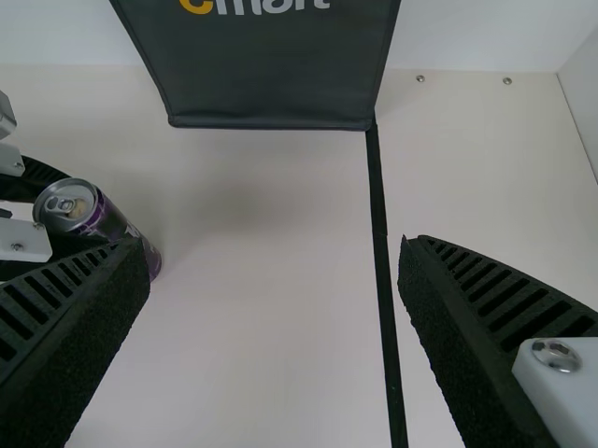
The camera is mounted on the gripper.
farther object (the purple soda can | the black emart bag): the black emart bag
